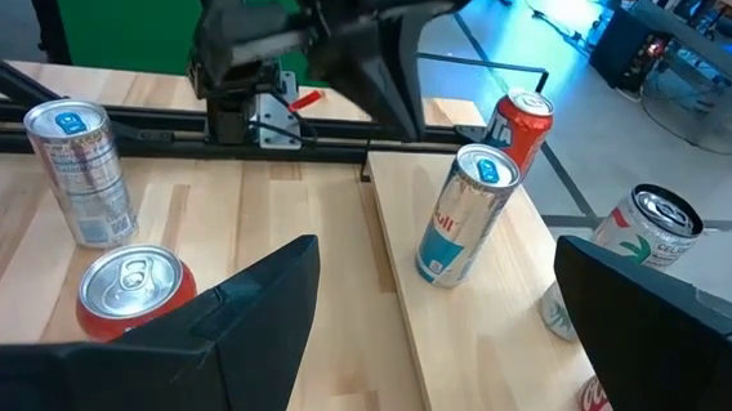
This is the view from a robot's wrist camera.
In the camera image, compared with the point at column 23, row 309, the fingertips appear higher.
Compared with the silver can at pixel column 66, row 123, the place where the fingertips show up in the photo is lower.
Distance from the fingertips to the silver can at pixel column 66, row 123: 35.3 centimeters.
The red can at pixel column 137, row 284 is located 23.2 centimeters from the end effector's fingertips.
